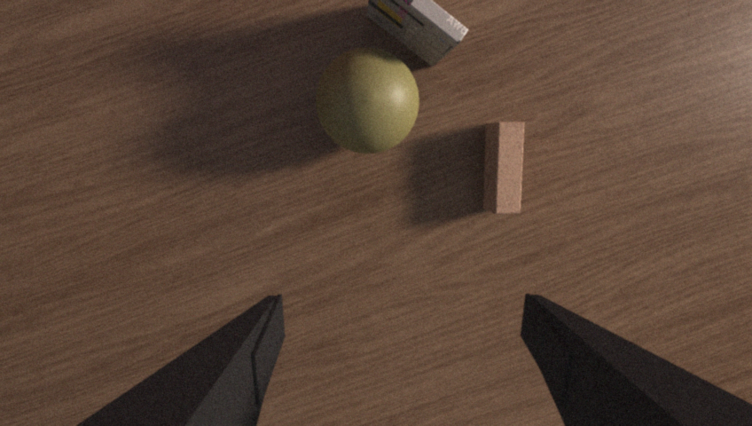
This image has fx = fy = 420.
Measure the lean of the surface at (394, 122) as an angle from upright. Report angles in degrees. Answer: 52 deg
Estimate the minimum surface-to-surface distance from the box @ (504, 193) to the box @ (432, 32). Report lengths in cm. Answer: 5.7 centimeters
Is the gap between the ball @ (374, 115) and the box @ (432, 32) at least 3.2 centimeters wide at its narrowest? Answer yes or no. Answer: no
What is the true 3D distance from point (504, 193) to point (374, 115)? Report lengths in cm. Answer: 11.2 centimeters
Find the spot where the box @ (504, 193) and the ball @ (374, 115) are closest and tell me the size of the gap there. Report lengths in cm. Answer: 5.7 centimeters
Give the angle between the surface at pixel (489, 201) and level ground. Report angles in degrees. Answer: 90 deg
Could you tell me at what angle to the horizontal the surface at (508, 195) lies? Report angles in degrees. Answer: 0 deg
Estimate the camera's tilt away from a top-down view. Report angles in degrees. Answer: 10 deg
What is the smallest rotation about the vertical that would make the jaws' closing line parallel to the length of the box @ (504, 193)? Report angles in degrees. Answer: 89 deg
